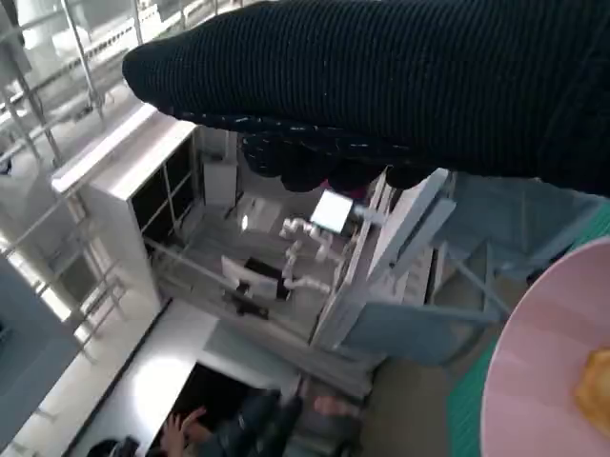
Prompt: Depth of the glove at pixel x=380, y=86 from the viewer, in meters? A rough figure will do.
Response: 0.07 m or so.

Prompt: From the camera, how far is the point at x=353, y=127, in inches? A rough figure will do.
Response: Approximately 3 in.

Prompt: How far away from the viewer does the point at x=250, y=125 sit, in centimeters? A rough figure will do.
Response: Roughly 8 cm.

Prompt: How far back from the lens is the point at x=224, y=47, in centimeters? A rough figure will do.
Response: Somewhere near 7 cm.

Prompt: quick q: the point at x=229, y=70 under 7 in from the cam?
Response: Yes

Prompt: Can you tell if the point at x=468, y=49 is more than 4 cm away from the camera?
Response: Yes

